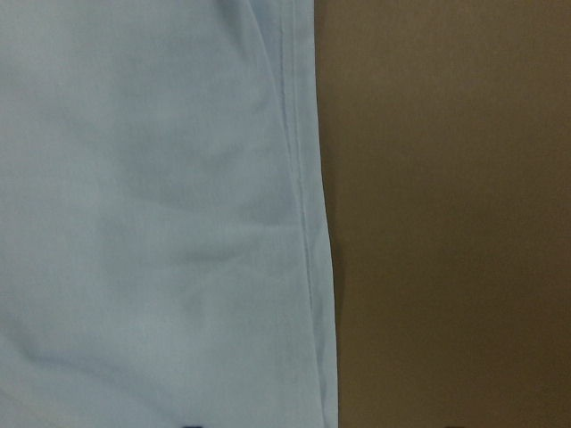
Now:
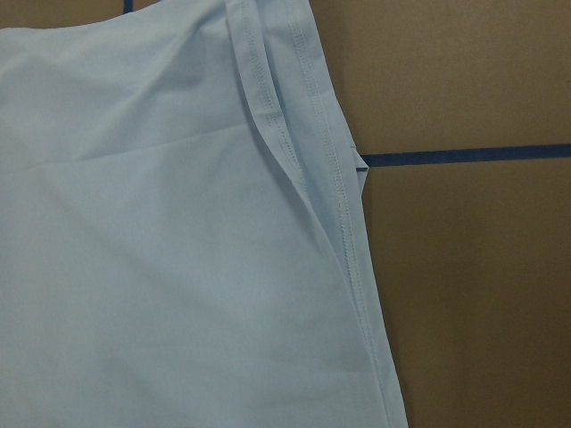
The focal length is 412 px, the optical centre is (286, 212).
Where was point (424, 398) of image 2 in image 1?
[360, 265]
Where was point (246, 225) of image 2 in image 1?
[145, 14]
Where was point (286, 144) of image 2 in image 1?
out of view
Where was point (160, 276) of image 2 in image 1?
[11, 77]
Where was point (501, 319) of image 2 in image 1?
[474, 172]
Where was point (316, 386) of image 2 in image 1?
[219, 241]
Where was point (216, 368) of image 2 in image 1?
[82, 209]
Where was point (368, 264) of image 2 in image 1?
[311, 84]
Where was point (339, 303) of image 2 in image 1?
[264, 134]
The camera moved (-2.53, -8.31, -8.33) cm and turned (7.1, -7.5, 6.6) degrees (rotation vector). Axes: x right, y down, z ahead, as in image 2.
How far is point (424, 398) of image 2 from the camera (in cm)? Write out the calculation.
Same point in image 1: (360, 265)
Lens distortion: small
Without the rotation = (360, 265) rotated by (-7.1, 7.5, -6.6) degrees = (429, 308)
Disparity in y = 308 - 398 = -90 px
Pixels from centre = 308 - 212 = 96 px
Depth = (focal length * move down - pixels from centre * move ahead) / disparity = (412 * (-8.31) - 96 * (-8.33)) / (-90) = (-3423.72 - (-799.68)) / (-90) = -2624.04 / (-90) = 29.2 cm
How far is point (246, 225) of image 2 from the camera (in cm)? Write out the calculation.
Same point in image 1: (145, 14)
Lens distortion: small
Without the rotation = (145, 14) rotated by (-7.1, 7.5, -6.6) degrees = (191, 92)
Disparity in y = 92 - 225 = -133 px
Pixels from centre = 92 - 212 = -120 px
Depth = (focal length * move down - pixels from centre * move ahead) / disparity = (412 * (-8.31) - (-120) * (-8.33)) / (-133) = (-3423.72 - 999.6) / (-133) = -4423.32 / (-133) = 33.3 cm
